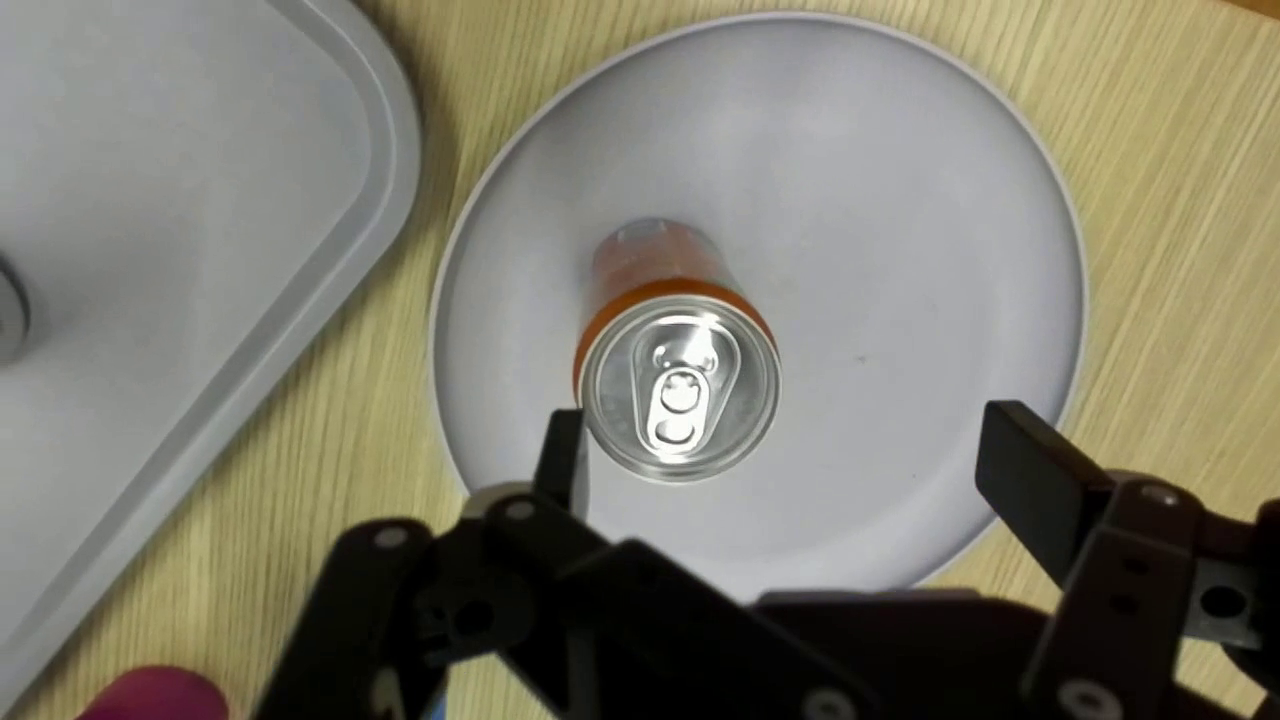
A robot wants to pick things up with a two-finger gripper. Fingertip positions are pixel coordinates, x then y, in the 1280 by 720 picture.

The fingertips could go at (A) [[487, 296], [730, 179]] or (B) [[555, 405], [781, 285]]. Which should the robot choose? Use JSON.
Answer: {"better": "B", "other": "slips"}

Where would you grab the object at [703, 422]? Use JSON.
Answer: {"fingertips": [[547, 390], [788, 308]]}

